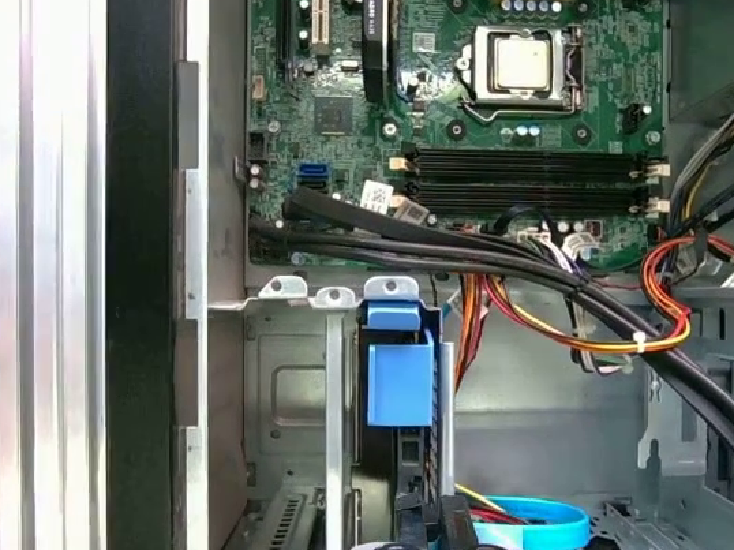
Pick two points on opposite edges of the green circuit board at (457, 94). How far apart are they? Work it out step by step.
True size ≈ 24.3 cm
Edge pixels: (250, 94), (662, 94)
Size in the image = 662 − 250 = 412 px
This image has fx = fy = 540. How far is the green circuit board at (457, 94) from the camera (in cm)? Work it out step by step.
Distance from the camera = focal length × true size / size in the image = 540 × 24.3 / 412 = 31.8 cm
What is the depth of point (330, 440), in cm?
17.5
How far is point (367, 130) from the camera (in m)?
0.310
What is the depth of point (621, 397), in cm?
33.7
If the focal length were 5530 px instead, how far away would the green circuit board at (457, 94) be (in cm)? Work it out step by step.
Distance from the camera = focal length × true size / size in the image = 5530 × 24.3 / 412 = 326.2 cm
